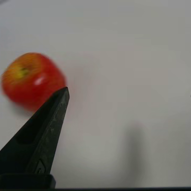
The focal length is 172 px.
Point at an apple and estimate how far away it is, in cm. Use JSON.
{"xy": [31, 77], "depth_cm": 22.3}
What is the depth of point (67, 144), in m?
0.25
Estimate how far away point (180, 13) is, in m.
0.30
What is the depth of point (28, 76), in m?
0.22
